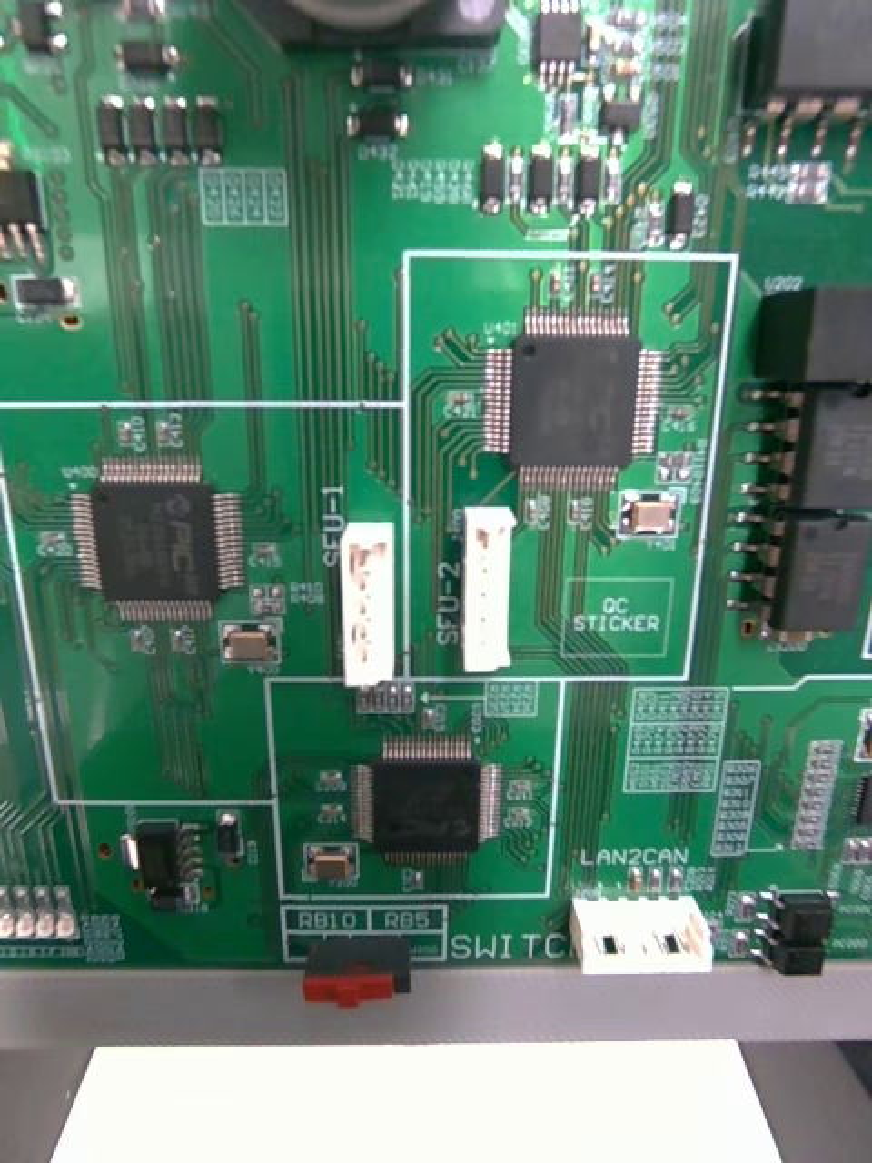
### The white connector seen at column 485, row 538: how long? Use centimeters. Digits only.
1.3

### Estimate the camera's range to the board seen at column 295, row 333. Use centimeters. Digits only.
5.4

